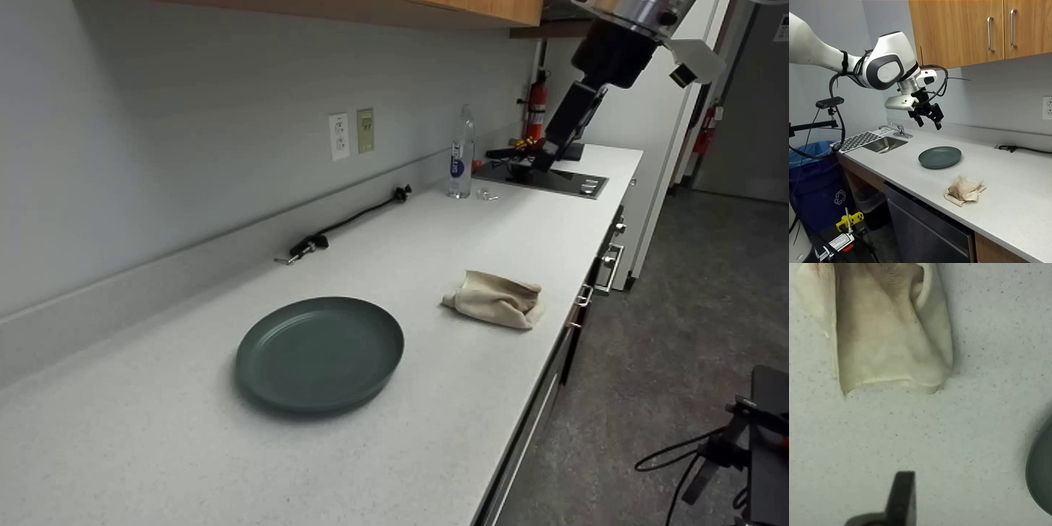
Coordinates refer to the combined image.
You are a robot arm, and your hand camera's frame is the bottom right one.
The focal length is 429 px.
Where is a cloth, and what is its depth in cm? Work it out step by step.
Pixel: (887, 329)
Endpoints: (803, 307), (947, 305)
Apparent span = √((947 − 803)² + (307 − 305)²) = 144 px
Real span ≈ 14.2 cm
Distance from the camera = focal length × real span / apparent span = 429 × 14.2 / 144 = 42.3 cm
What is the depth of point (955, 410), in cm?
51.3
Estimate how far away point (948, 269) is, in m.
0.407
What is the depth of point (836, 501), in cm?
60.6
